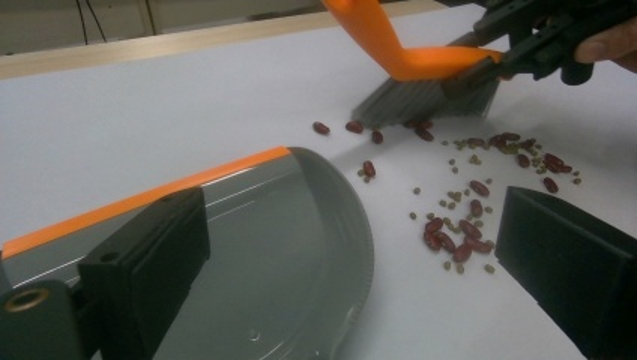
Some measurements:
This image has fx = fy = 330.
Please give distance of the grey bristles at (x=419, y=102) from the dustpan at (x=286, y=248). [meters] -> 0.183 m.
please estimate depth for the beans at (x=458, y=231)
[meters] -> 0.218 m.
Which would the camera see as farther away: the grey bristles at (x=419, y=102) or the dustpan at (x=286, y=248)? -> The grey bristles.
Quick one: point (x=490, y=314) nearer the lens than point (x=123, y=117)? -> Yes.
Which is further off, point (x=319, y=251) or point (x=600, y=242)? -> Point (x=319, y=251).
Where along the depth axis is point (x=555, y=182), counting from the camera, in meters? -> 0.268 m.
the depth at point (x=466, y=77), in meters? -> 0.245 m.
